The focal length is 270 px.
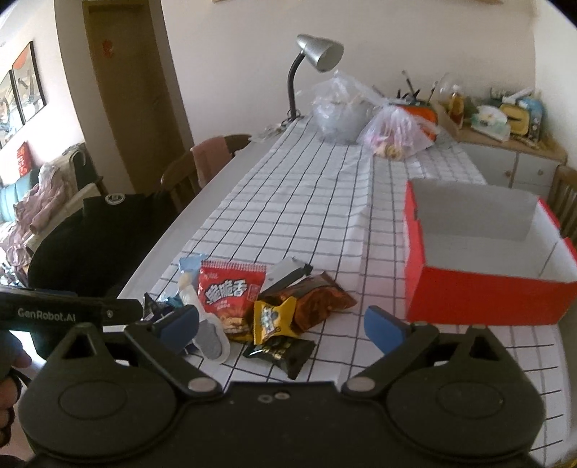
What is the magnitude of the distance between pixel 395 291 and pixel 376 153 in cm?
51.3

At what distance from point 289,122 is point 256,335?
39.08 inches

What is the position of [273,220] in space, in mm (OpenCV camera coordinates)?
(-20, -52, 553)

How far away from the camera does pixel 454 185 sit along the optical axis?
0.38m

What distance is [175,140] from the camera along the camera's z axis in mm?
2594

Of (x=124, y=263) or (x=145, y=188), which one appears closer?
(x=124, y=263)

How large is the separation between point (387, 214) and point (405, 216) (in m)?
0.10

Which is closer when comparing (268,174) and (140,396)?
(140,396)

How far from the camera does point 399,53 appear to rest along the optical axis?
86.1 cm

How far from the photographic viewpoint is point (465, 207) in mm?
392

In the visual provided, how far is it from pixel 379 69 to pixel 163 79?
7.604ft

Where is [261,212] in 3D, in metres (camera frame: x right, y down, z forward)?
(-0.048, -0.071, 0.580)

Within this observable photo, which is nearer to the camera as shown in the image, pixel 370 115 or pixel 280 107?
pixel 370 115

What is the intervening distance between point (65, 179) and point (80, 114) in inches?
20.47

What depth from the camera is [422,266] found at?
0.855 ft

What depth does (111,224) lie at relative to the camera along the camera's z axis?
2.420ft

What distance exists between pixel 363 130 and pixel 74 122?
207.2cm

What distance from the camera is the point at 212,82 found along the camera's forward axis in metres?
1.14

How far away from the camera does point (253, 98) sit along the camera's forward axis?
1.16m

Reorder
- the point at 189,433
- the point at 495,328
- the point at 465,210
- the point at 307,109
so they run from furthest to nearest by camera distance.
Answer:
the point at 307,109, the point at 465,210, the point at 495,328, the point at 189,433

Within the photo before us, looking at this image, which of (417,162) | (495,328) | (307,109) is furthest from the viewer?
(307,109)

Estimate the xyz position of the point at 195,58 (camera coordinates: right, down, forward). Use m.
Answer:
(-0.446, -0.945, 1.064)

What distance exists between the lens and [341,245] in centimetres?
46.1
